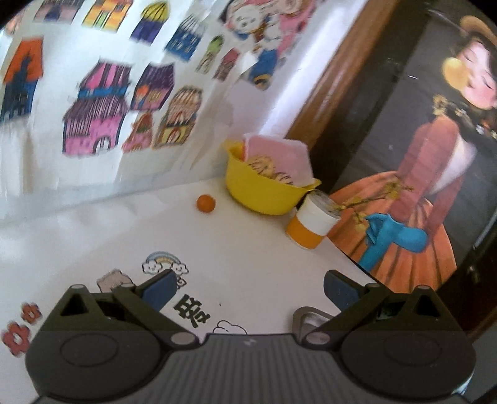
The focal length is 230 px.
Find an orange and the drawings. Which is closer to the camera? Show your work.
Orange: pixel (206, 204), depth ≈ 38.6 cm
Drawings: pixel (93, 109), depth ≈ 18.1 cm
Depths: 18.1 < 38.6
Closer: drawings
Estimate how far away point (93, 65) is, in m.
0.145
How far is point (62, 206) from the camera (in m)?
0.222
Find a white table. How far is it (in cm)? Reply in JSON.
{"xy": [248, 249], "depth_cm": 37.0}
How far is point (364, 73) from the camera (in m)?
0.596
